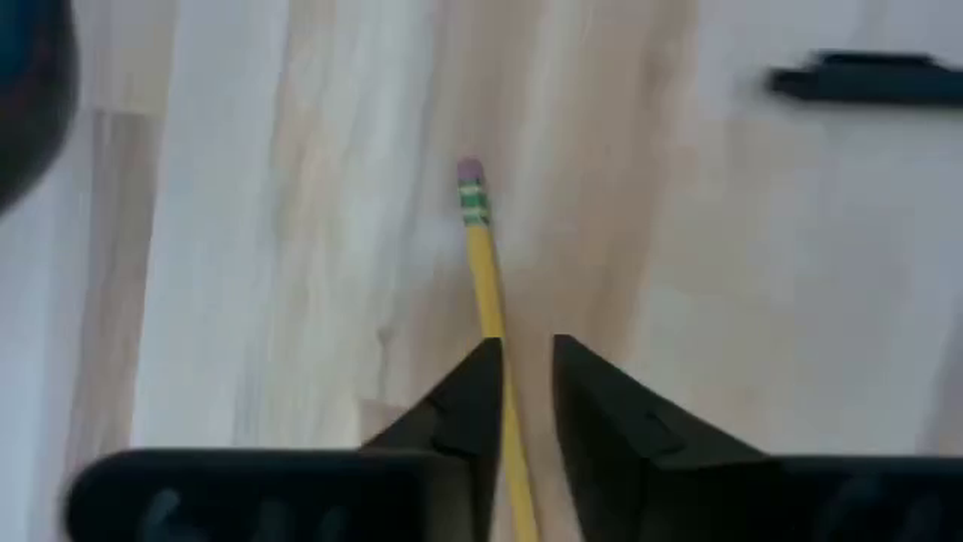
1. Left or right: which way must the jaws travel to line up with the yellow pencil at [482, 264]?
Confirmed: left.
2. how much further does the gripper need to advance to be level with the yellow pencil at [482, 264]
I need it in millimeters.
52 mm more.
